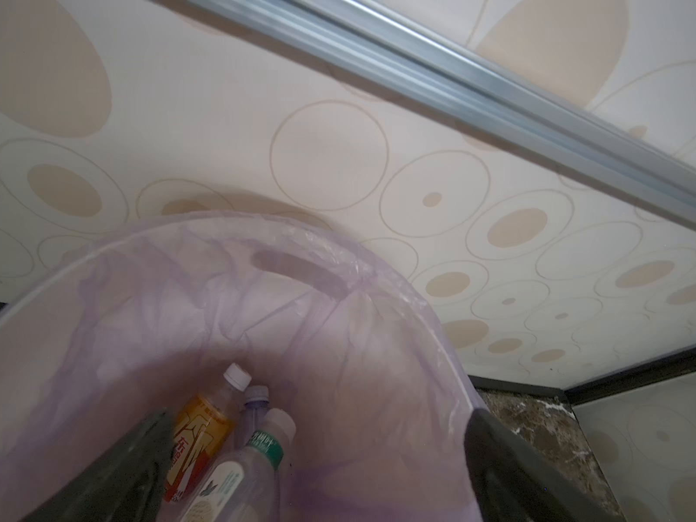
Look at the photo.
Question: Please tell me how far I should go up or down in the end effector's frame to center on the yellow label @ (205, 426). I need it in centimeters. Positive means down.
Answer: +21.0

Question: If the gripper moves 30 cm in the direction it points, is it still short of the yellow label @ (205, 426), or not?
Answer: no

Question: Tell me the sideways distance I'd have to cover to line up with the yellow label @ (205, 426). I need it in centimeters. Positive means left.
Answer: +12.3

